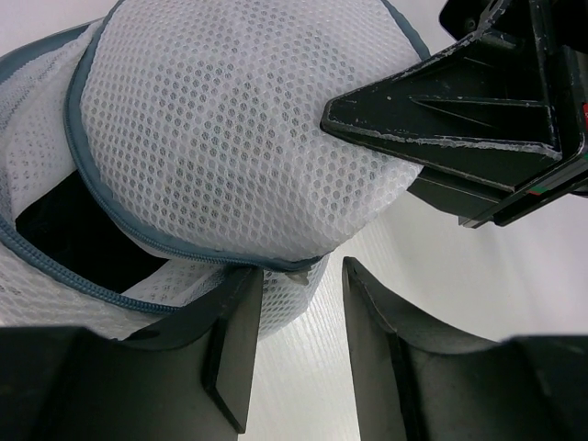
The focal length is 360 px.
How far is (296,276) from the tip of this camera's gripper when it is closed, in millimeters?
10

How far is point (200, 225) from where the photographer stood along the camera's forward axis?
131 mm

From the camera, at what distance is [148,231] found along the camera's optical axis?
133mm

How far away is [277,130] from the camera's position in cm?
12.8

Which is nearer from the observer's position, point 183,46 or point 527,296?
point 183,46

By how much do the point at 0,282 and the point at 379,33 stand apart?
167mm

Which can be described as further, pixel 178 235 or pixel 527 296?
pixel 527 296

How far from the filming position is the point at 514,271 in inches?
13.03

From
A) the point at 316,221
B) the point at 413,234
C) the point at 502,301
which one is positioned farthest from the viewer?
the point at 502,301

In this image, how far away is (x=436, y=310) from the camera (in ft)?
0.95

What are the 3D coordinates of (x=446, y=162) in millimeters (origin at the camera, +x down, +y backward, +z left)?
(-21, -130, -54)

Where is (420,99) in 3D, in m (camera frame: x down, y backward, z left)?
(-0.046, -0.136, -0.046)

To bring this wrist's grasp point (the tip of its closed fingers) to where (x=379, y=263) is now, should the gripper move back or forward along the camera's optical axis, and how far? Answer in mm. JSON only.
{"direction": "forward", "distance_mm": 123}

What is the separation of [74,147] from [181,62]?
52mm

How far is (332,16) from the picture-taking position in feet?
0.49

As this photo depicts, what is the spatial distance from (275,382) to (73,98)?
19.4 cm

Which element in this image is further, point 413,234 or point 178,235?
point 413,234

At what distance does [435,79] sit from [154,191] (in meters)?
0.12

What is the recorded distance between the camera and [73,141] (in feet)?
0.45

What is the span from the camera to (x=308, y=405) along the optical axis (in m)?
0.24

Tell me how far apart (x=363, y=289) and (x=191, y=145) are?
0.08 meters

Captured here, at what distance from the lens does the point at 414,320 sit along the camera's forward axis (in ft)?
0.27

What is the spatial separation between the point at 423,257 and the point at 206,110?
0.720 feet

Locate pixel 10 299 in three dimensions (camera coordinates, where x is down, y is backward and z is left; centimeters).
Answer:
(2.5, -11.5, 9.3)

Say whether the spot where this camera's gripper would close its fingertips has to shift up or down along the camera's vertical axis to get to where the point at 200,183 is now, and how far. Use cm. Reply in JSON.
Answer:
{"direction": "up", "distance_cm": 3.3}

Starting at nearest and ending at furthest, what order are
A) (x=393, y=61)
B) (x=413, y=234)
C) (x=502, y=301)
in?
(x=393, y=61)
(x=413, y=234)
(x=502, y=301)

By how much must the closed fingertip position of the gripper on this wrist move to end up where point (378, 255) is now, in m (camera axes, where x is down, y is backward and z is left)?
(0.007, -0.122, -0.059)
